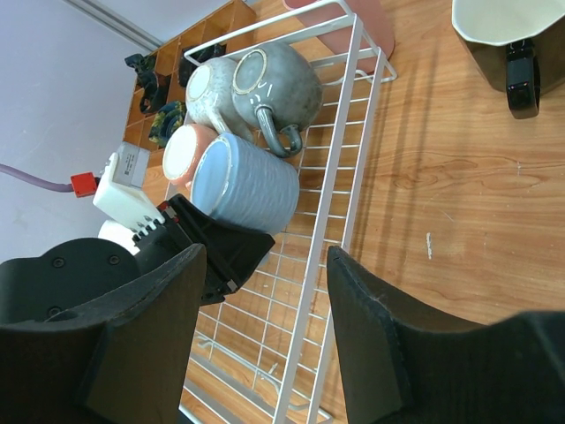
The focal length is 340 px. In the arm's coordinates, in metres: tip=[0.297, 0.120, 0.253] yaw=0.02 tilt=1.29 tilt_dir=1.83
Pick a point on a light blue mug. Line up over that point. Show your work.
Light blue mug: at (244, 187)
Spot straight below the gripper: (433, 294)
Gap right in the image ~ -0.118 m
Gap up in the image ~ 0.096 m
Image right, in the arm's axes = (cos(yaw), sin(yaw)) = (cos(0.02), sin(0.02)) = (1.000, 0.020)
Image up, in the arm's axes = (-sin(yaw), cos(yaw)) = (-0.020, 1.000)
Move = gap right * image right + gap up * image up = -0.118 * (1.000, 0.020) + 0.096 * (-0.020, 1.000) = (-0.120, 0.094) m
Target = tip + move = (0.297, 0.120) + (-0.120, 0.094) = (0.177, 0.214) m
Length of the move = sqrt((-0.120)**2 + 0.094**2) = 0.152 m
Lined up before moving (within 0.02 m)? 0.152 >= 0.02, so no
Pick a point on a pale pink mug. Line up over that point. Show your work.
Pale pink mug: at (189, 141)
Spot straight below the gripper: (433, 294)
Gap right in the image ~ -0.219 m
Gap up in the image ~ 0.185 m
Image right, in the arm's axes = (cos(yaw), sin(yaw)) = (cos(0.02), sin(0.02)) = (1.000, 0.020)
Image up, in the arm's axes = (-sin(yaw), cos(yaw)) = (-0.020, 1.000)
Move = gap right * image right + gap up * image up = -0.219 * (1.000, 0.020) + 0.185 * (-0.020, 1.000) = (-0.223, 0.181) m
Target = tip + move = (0.297, 0.120) + (-0.223, 0.181) = (0.074, 0.301) m
Length of the move = sqrt((-0.223)**2 + 0.181**2) = 0.287 m
Lined up before moving (within 0.02 m)? 0.287 >= 0.02, so no
